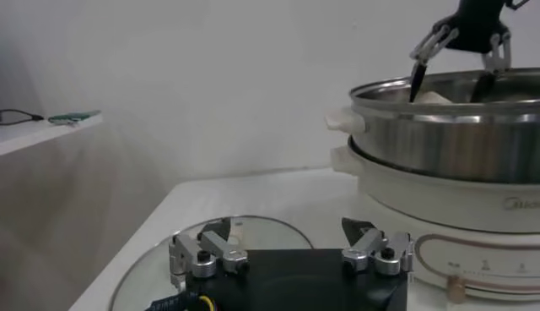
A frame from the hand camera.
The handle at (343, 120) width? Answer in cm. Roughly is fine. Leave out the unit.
5

